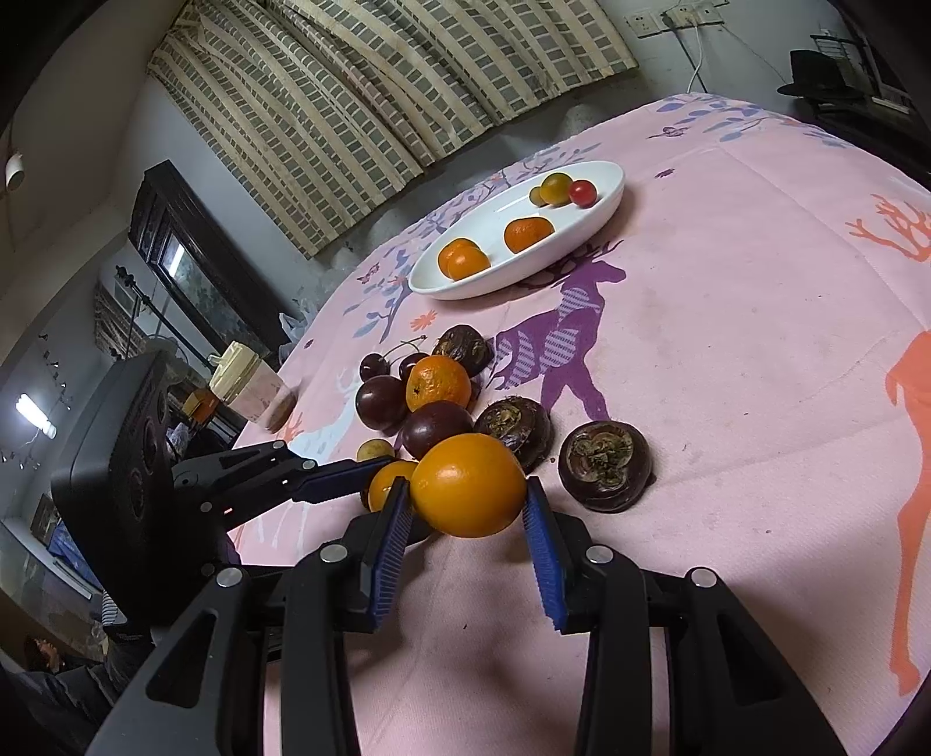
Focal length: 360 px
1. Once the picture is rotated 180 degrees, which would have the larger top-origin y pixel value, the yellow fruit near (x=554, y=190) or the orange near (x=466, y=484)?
The yellow fruit.
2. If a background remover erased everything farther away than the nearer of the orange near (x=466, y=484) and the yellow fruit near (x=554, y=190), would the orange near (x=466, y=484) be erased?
No.
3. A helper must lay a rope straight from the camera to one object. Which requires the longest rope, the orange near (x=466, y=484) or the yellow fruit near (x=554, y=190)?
The yellow fruit.
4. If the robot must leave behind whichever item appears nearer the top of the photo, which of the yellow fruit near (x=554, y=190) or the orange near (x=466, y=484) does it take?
The orange.
